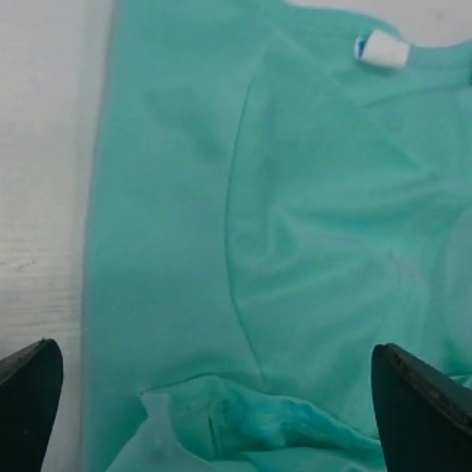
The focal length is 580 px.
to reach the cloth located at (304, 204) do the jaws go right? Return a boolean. True
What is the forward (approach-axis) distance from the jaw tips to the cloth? Something like 5.2 inches.
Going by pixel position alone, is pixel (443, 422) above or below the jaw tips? Pixel (443, 422) appears below the jaw tips in the frame.
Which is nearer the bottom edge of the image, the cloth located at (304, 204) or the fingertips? The fingertips are closer to the bottom edge than the cloth located at (304, 204).
